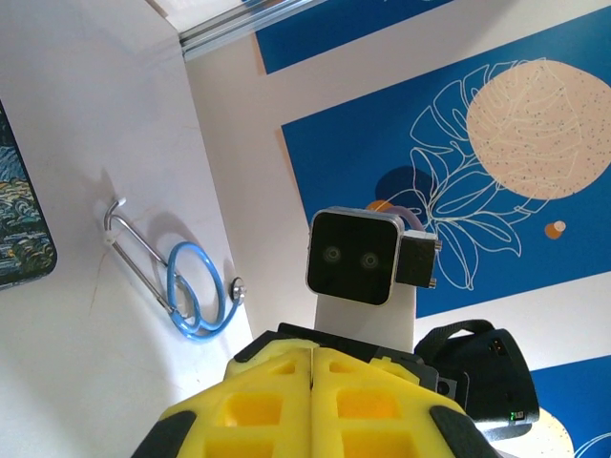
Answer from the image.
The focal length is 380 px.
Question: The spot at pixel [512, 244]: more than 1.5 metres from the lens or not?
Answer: No.

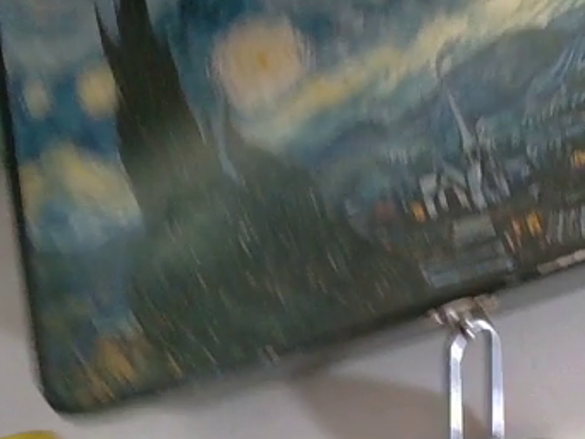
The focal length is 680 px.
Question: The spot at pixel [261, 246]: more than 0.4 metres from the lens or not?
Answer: No.

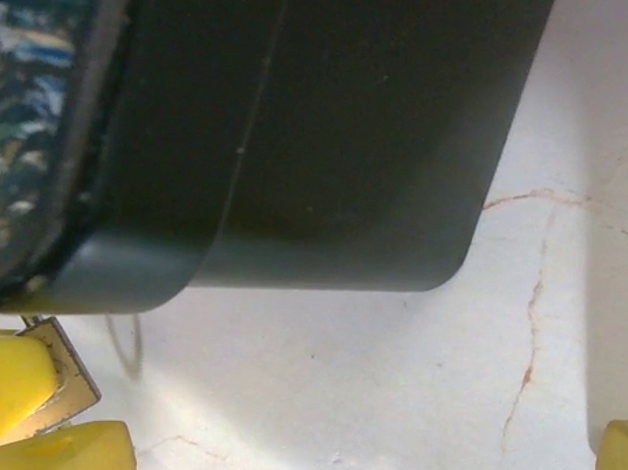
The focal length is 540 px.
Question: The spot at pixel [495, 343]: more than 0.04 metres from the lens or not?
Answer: Yes.

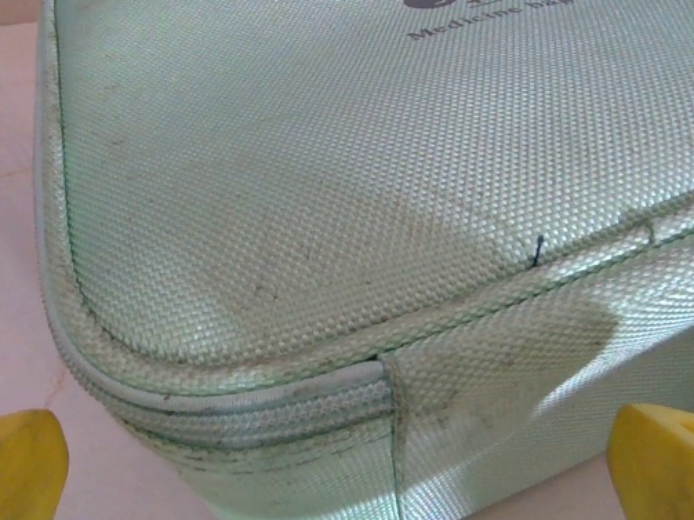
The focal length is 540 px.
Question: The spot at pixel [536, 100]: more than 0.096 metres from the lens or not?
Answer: Yes.

